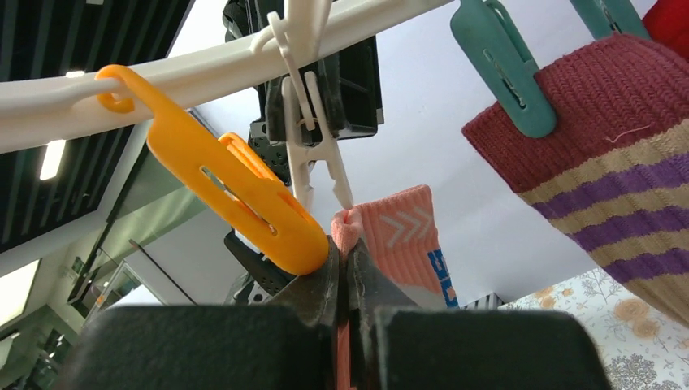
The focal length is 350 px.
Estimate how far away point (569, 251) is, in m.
0.66
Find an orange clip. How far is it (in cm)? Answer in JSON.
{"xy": [244, 199], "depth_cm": 9.8}
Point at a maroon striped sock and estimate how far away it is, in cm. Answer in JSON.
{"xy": [618, 155], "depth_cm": 12.5}
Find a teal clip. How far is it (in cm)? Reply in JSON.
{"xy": [504, 68], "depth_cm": 12.9}
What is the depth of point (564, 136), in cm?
13.4
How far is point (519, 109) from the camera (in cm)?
13.3
